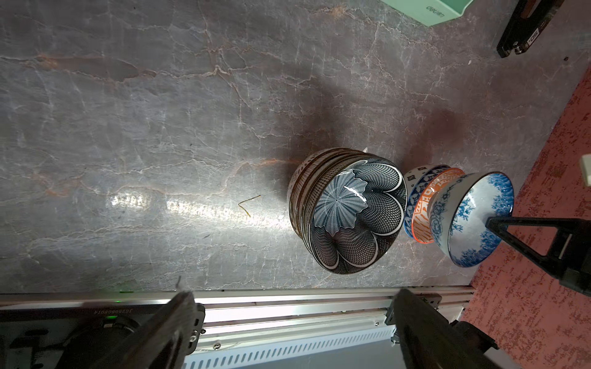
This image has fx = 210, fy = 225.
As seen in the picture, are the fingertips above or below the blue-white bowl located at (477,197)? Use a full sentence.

In the picture, the fingertips are below the blue-white bowl located at (477,197).

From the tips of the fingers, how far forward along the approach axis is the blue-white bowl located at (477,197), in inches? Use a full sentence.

The axial distance from the jaws to the blue-white bowl located at (477,197) is 6.9 in.

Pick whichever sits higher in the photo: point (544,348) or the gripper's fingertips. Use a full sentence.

In the photo, the gripper's fingertips appear higher than point (544,348).

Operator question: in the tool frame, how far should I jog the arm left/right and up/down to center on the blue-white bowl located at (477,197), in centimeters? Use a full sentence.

The alignment correction needed for the blue-white bowl located at (477,197) in the end effector's frame is 24.6 cm to the right and 5.3 cm down.

